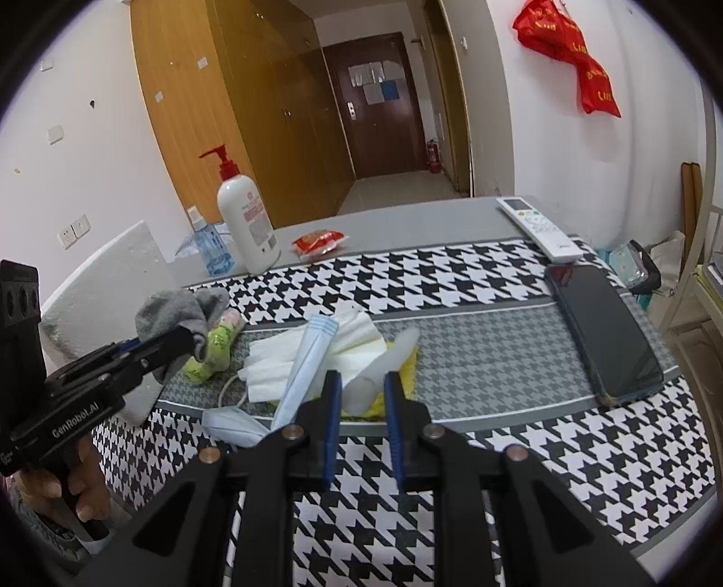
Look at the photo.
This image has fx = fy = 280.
> Quick sanity check: the point at 170,230 more than 2000 millimetres out from the camera? Yes or no?
no
> From where the camera stands, is the point at 541,176 or the point at 517,119 closer?
Going with the point at 517,119.
> I need to know which is nearer the camera, the point at 471,265 or the point at 571,363.
Closer: the point at 571,363
> What is the distance between the camera and the point at 216,111?
Estimated at 1017 millimetres.
> Estimate, in the real 3D scene, the distance from the point at 170,230 to the point at 216,111.
Close to 742 millimetres.
> How long would a straight line from the point at 571,363 to the point at 517,119 be?
~1184 millimetres
> Guess how far the point at 192,114 is from the lens.
1015 millimetres, roughly.
